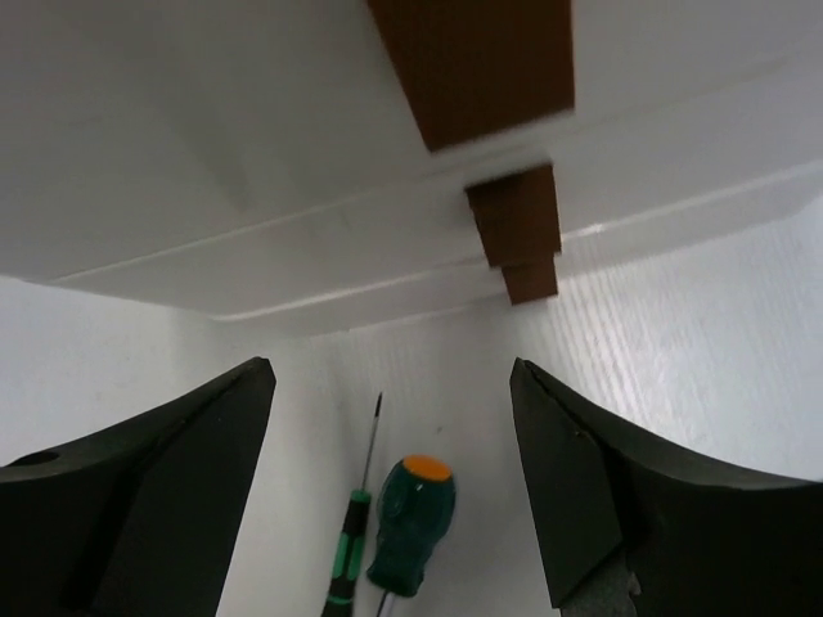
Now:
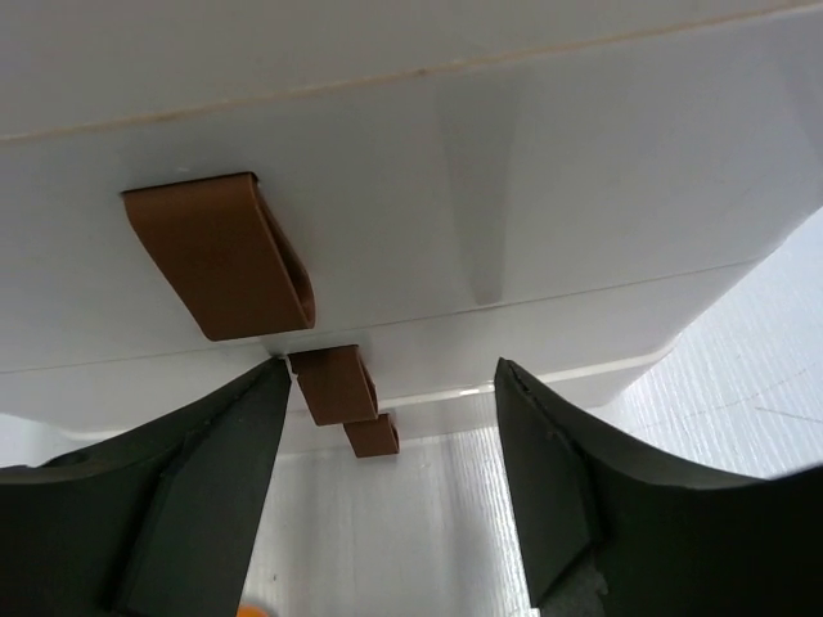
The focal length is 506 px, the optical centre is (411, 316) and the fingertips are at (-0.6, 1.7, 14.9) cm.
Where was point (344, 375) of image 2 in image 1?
[531, 207]
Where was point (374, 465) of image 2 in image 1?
[527, 312]
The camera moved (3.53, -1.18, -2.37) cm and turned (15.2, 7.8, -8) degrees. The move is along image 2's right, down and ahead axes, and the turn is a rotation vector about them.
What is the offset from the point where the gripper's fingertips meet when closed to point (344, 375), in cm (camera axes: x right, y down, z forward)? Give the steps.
In image 1: (531, 207)
Lens distortion: small
With the camera's turn undone = (531, 207) rotated by (-15.2, -7.8, 8) degrees = (463, 356)
Disparity in x = 463 − 344 = 119 px
Pixels from centre = 463 − 411 = 52 px
Depth = (focal length × move right − pixels from centre × move ahead) ÷ disparity = (506 × 3.53 − 52 × (-2.37)) ÷ 119 = (1786.18 − (-123.24)) ÷ 119 = 1909.42 ÷ 119 = 16.0 cm
Right of the camera = (x − centre x) × depth ÷ focal length = (344 − 411) × 16.0 ÷ 506 = -2.1 cm
Down from the camera = (y − centre y) × depth ÷ focal length = (375 − 316) × 16.0 ÷ 506 = 1.9 cm
From the fingertips = (right, down, depth) − fingertips = (-2.1, 1.9, 16.0) − (-0.6, 1.7, 14.9) = (-1.5, 0.2, 1.1) cm
Is that point where the fingertips would close? maybe
